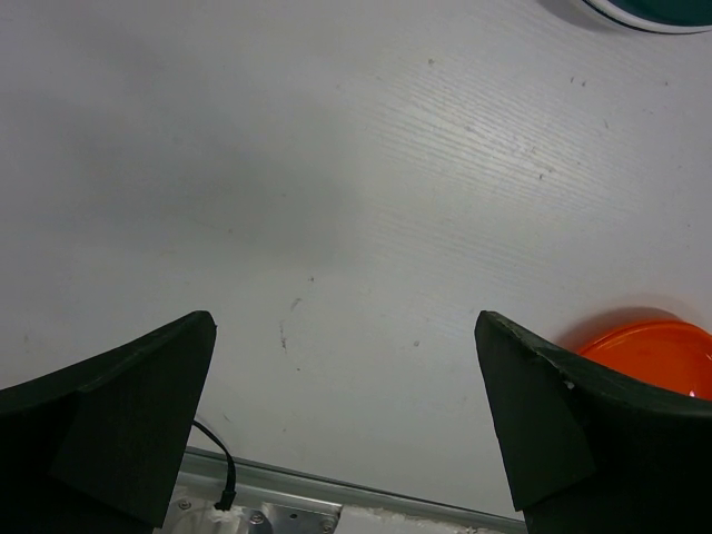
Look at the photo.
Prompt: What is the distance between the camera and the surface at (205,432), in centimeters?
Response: Close to 33.2 centimeters.

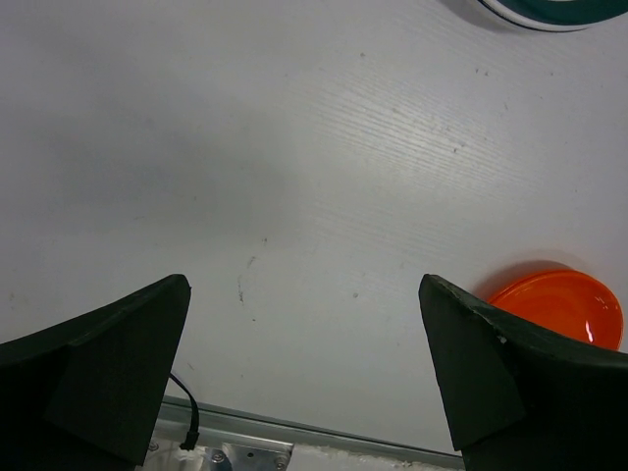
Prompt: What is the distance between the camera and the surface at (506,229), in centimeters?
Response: Close to 32.2 centimeters.

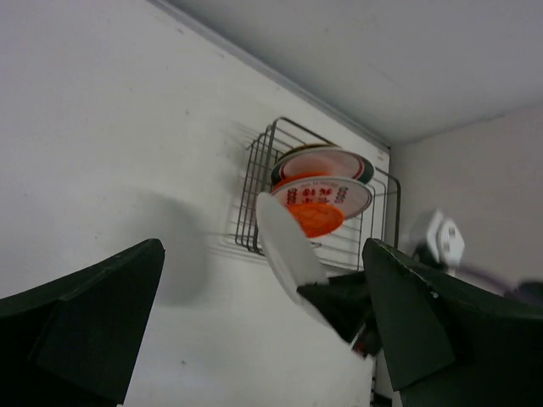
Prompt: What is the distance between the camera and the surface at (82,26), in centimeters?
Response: Close to 49.9 centimeters.

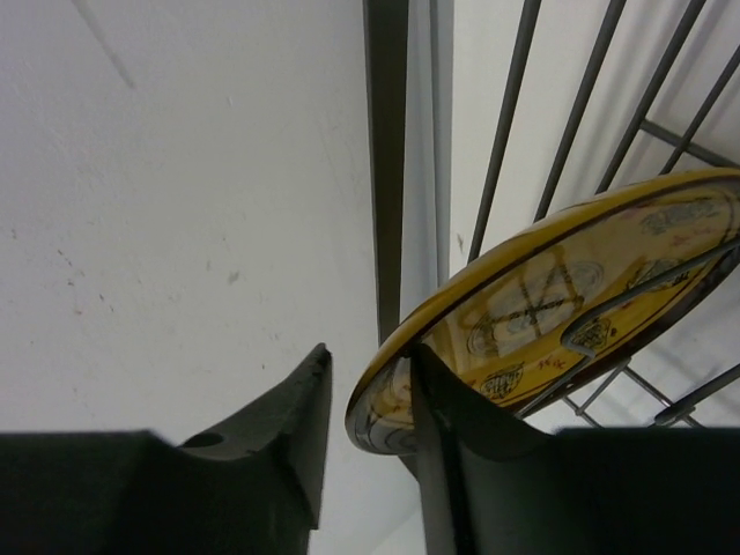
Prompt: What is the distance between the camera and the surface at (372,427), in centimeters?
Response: Close to 14.8 centimeters.

